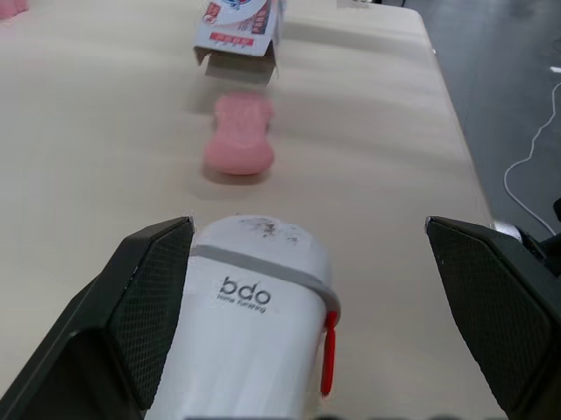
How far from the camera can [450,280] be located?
0.089m

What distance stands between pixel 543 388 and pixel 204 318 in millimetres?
99

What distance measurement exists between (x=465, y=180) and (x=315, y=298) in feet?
0.572

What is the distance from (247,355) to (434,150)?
0.229 meters

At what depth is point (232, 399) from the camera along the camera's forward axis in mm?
107

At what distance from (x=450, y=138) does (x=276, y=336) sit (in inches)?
9.65

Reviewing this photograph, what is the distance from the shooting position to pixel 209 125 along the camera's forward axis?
0.267 meters

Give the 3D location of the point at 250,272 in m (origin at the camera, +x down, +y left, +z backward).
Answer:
(0.026, 0.013, -0.142)

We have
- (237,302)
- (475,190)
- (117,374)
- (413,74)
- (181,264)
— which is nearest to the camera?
(117,374)

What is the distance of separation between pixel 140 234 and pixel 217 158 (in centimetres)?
14.2

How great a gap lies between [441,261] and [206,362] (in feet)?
0.266

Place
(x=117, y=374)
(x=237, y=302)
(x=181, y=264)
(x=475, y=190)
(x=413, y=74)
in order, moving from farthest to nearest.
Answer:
1. (x=413, y=74)
2. (x=475, y=190)
3. (x=237, y=302)
4. (x=181, y=264)
5. (x=117, y=374)

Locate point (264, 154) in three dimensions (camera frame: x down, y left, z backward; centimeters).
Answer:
(-3.5, 1.1, -21.7)

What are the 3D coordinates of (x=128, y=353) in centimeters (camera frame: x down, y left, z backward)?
(2.6, 2.8, -6.2)

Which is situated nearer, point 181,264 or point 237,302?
point 181,264

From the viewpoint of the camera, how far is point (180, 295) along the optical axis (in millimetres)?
91

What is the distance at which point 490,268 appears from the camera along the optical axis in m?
0.072

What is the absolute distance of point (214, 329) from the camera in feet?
0.404

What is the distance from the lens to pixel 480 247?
76 mm

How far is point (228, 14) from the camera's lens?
290 mm

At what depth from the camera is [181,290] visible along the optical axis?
0.093 metres

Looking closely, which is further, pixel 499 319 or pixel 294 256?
pixel 294 256

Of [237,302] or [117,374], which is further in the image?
[237,302]
